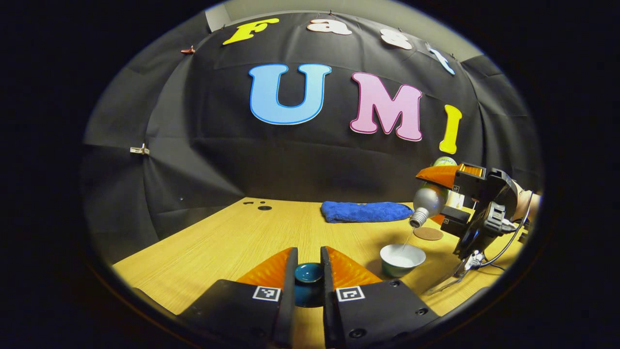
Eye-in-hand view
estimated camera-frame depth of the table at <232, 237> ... 300mm
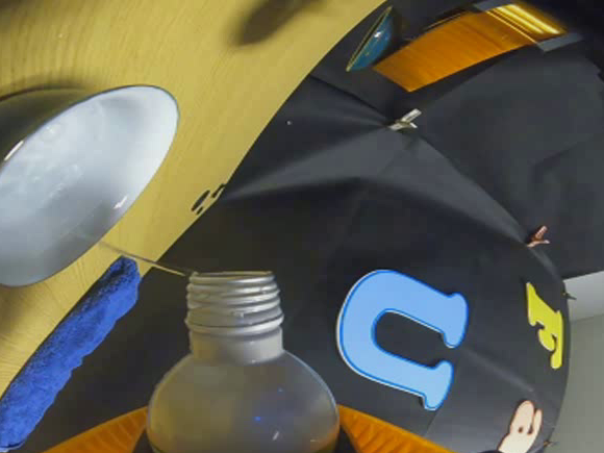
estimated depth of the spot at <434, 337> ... 616mm
